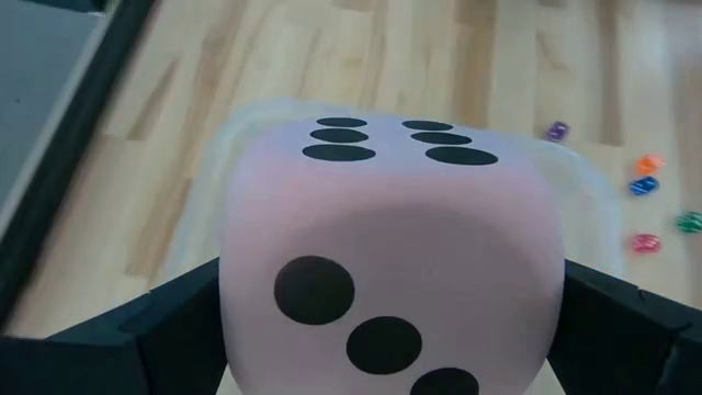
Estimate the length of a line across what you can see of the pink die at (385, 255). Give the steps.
Physical size ≈ 7.5 cm
Endpoints: (222, 255), (563, 255)
Size in the image = 563 - 222 = 341 px
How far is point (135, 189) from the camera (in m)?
0.31
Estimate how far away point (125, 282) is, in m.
0.28
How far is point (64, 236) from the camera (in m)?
0.29
